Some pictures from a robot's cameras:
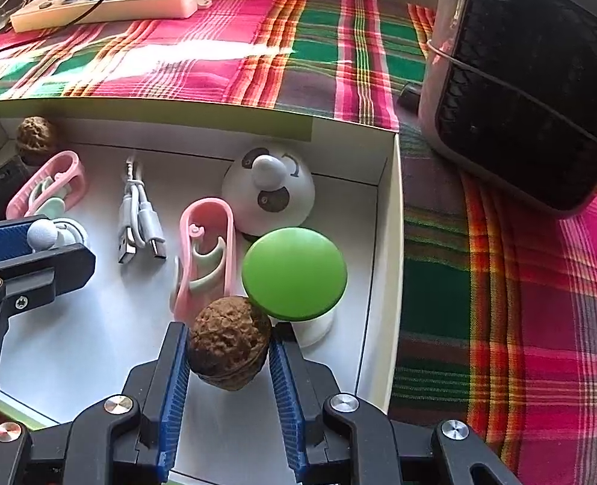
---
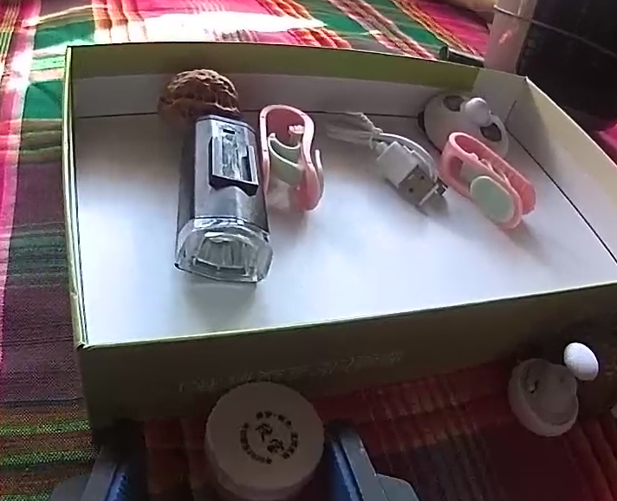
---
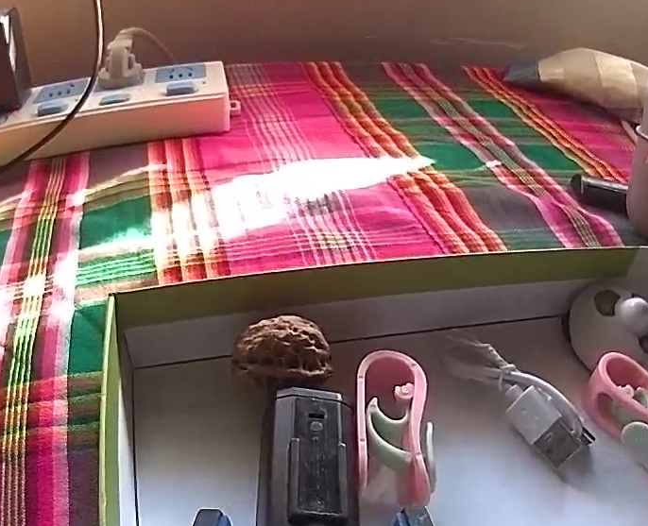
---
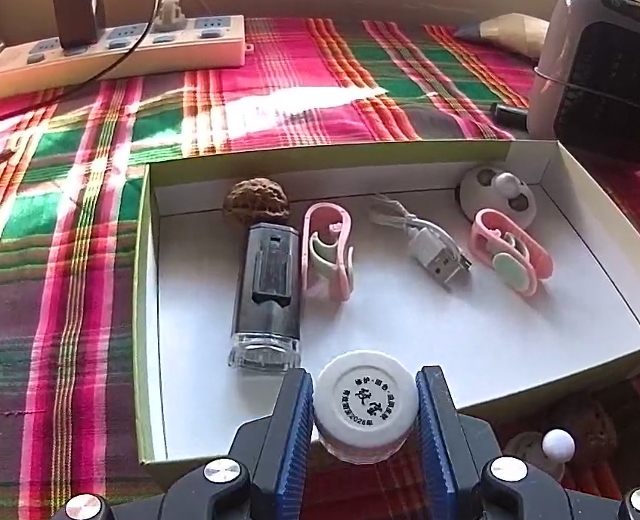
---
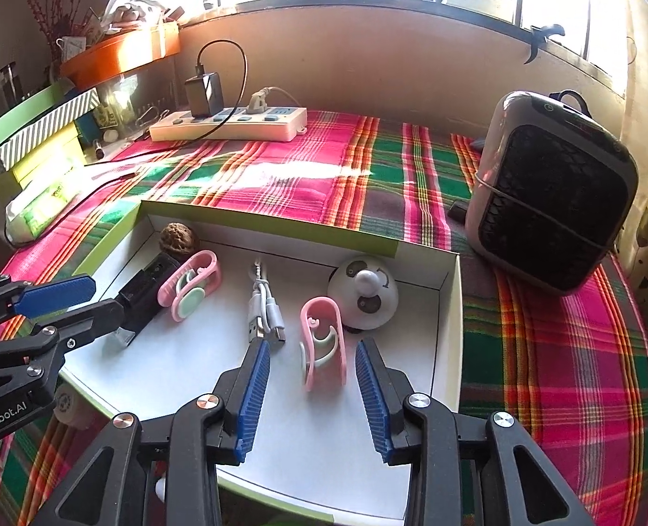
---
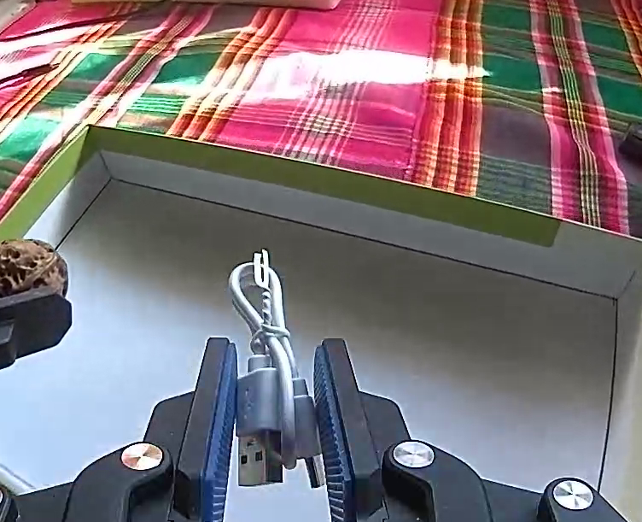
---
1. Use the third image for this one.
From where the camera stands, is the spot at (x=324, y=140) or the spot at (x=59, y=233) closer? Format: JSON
{"value": "spot at (x=59, y=233)"}
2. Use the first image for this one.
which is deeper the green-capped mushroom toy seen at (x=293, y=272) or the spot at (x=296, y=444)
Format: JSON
{"value": "green-capped mushroom toy seen at (x=293, y=272)"}
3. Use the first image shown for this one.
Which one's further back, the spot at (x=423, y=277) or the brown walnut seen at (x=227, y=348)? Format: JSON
{"value": "spot at (x=423, y=277)"}
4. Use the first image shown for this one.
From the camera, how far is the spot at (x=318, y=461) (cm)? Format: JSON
{"value_cm": 6.8}
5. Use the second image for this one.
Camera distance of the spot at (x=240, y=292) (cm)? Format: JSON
{"value_cm": 16.1}
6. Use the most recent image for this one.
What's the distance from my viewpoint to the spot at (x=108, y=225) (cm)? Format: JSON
{"value_cm": 22.3}
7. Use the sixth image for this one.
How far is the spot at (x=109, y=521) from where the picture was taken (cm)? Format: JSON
{"value_cm": 6.3}
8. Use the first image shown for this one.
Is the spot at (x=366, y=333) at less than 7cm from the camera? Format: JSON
{"value": false}
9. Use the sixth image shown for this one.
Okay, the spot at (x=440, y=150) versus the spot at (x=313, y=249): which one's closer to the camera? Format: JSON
{"value": "spot at (x=313, y=249)"}
